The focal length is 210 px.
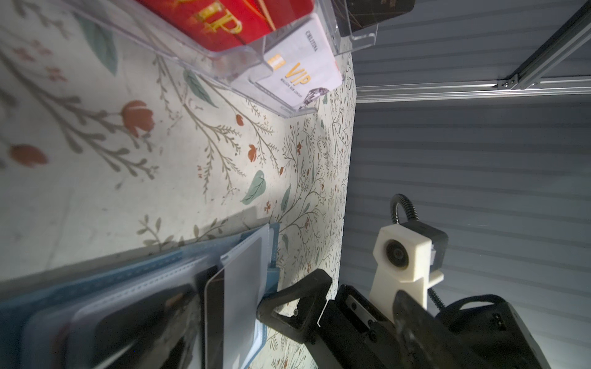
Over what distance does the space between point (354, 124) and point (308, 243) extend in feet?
1.84

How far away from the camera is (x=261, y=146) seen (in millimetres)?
161

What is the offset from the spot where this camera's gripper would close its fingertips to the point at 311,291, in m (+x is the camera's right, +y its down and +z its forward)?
(0.015, 0.040, 0.095)

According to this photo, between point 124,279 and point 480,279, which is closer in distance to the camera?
point 124,279

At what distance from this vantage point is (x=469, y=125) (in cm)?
63.3

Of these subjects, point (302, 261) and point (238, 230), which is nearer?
point (238, 230)

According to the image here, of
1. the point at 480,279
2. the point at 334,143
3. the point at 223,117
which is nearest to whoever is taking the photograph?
the point at 223,117

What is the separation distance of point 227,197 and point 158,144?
0.171 feet

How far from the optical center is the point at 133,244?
8.0 cm

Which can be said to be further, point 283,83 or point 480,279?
point 480,279

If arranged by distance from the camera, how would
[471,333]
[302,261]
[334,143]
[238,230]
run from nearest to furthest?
[238,230]
[471,333]
[302,261]
[334,143]

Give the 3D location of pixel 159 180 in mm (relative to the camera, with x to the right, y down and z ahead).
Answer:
(-57, -2, 87)

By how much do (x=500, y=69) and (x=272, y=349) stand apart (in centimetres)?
80.5

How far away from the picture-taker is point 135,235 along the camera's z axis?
0.264 ft

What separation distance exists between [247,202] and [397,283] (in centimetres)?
13.4

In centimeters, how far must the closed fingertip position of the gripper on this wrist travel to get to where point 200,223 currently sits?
6.2

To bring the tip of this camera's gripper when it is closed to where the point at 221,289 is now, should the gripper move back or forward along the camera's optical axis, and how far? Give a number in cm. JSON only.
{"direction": "forward", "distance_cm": 1.9}

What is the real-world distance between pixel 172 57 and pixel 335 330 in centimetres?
22.6

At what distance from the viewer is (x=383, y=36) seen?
0.51 meters

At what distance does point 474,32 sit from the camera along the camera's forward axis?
1.534ft

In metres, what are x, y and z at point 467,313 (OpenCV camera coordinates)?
(0.159, 0.112, 0.192)

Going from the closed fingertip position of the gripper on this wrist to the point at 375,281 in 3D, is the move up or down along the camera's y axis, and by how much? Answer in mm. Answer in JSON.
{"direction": "down", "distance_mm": 32}

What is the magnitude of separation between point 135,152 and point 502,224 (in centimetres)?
82.6

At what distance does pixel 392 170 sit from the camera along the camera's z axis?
2.274 ft

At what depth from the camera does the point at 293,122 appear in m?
0.22

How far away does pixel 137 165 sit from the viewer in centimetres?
7.9

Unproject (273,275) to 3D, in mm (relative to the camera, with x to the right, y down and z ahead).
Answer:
(-20, 74, 180)
